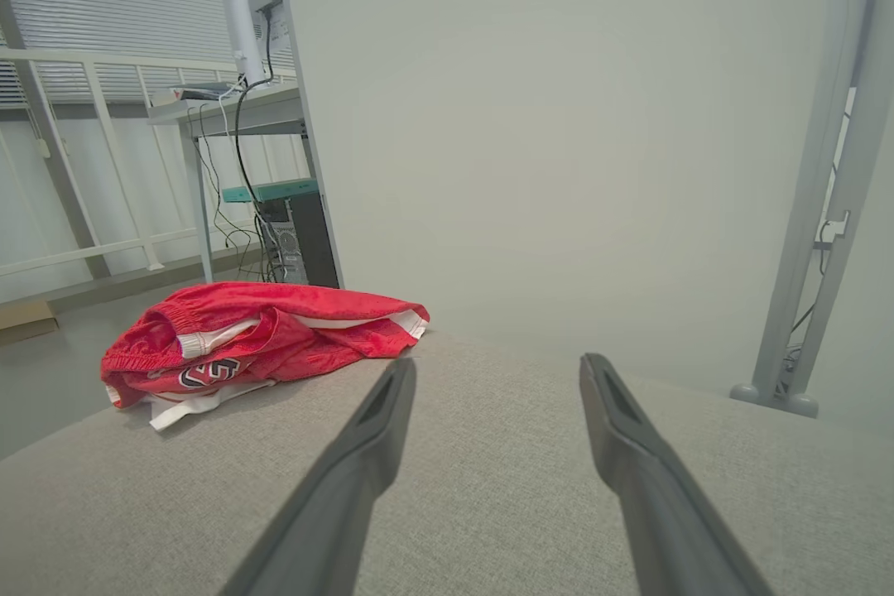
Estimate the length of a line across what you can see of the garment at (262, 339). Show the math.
Real span ≈ 10.0 cm
Edges: (245, 282), (275, 381)
Span in the image = √((275 − 245)² + (381 − 282)²) = 103 px
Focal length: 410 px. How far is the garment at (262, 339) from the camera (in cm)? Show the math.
Depth = focal length × real span ÷ span in the image = 410 × 10.0 ÷ 103 = 39.8 cm
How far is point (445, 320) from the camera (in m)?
0.909
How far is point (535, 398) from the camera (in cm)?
36.6
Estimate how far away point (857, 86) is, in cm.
44.1
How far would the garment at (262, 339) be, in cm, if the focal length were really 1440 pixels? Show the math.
Depth = focal length × real span ÷ span in the image = 1440 × 10.0 ÷ 103 = 139.8 cm
